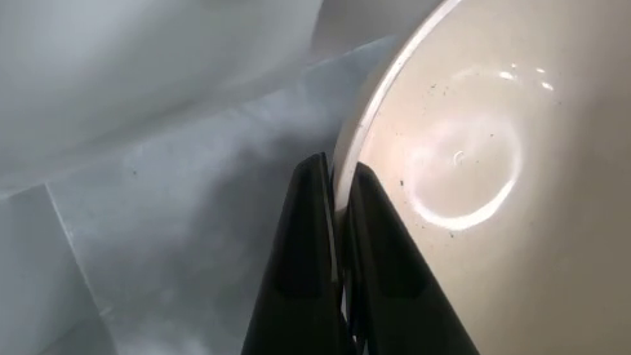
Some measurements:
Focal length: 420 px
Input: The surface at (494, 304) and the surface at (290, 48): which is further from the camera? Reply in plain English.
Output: The farther one is the surface at (290, 48).
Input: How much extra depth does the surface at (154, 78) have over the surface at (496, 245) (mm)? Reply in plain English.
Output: The surface at (154, 78) is 168 millimeters farther back.
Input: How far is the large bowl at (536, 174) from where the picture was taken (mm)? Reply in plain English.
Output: Its depth is about 164 millimeters.
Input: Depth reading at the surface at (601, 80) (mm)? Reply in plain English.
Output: The surface at (601, 80) sits about 149 millimeters away.
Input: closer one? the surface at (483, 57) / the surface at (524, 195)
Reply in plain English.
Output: Going with the surface at (483, 57).
